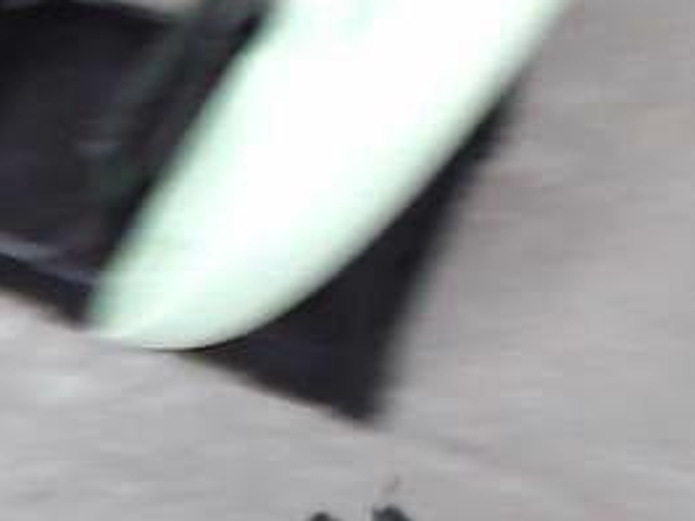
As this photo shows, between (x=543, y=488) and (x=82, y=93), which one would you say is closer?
(x=543, y=488)

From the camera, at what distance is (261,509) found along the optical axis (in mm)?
314

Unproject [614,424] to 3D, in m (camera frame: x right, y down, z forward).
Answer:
(0.073, 0.045, 0.327)

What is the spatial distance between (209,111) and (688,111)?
0.159 metres

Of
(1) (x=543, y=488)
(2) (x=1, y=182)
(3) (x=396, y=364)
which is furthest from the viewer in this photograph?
(2) (x=1, y=182)

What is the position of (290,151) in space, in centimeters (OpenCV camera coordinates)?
(-1.0, -1.9, 20.6)

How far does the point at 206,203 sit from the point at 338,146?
115mm

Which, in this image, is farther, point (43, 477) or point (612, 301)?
point (612, 301)

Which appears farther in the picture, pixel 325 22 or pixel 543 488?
pixel 325 22

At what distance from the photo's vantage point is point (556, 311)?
349mm

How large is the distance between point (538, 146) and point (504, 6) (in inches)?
7.26

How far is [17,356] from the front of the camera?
1.129 ft

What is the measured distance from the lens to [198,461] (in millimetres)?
323

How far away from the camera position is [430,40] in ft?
0.657

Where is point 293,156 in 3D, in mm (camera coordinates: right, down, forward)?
(-9, -18, 205)

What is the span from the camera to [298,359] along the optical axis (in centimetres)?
31.9

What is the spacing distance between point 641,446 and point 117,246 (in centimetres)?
15.3

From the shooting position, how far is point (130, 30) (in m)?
0.409

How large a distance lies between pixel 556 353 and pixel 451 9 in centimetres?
16.3

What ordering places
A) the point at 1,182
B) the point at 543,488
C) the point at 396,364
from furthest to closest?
the point at 1,182 → the point at 396,364 → the point at 543,488

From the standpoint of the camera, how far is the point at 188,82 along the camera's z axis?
1.074ft

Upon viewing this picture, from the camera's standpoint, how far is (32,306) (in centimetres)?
35.5

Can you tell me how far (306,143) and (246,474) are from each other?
142 mm
